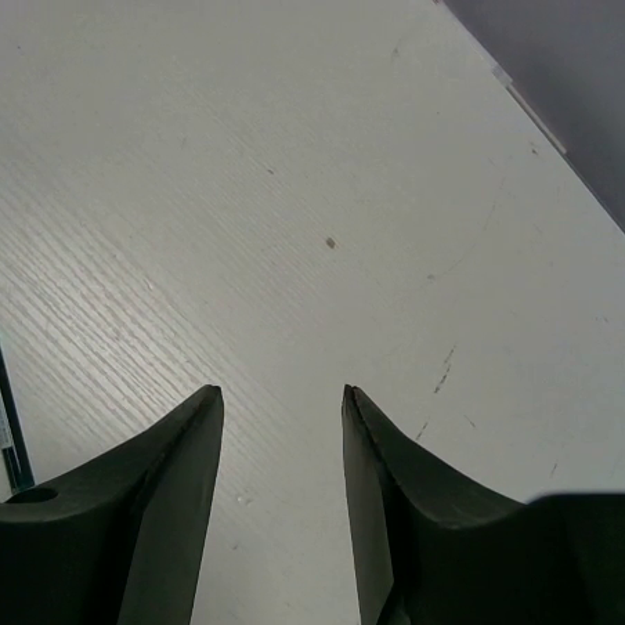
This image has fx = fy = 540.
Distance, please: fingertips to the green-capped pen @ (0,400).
16.2 centimetres

